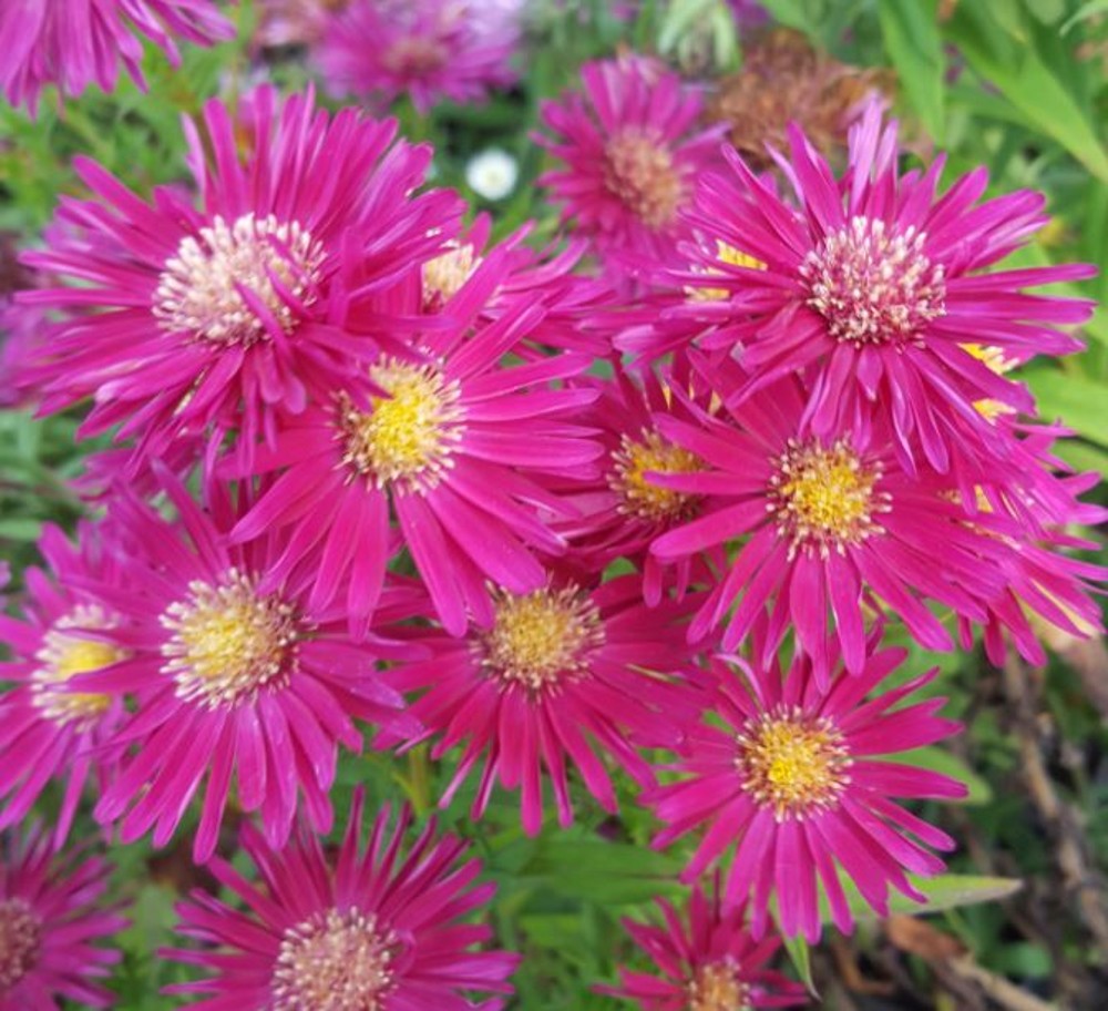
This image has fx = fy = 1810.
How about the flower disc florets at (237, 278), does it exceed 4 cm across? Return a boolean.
false
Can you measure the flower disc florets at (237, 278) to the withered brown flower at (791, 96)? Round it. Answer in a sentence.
The flower disc florets at (237, 278) and the withered brown flower at (791, 96) are 10 cm apart.
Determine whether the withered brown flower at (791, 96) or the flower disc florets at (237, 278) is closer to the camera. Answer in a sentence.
For the withered brown flower at (791, 96) versus the flower disc florets at (237, 278), closer to the camera is the flower disc florets.
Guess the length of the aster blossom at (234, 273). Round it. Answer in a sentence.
From one end to the other, the aster blossom at (234, 273) is roughly 4 cm.
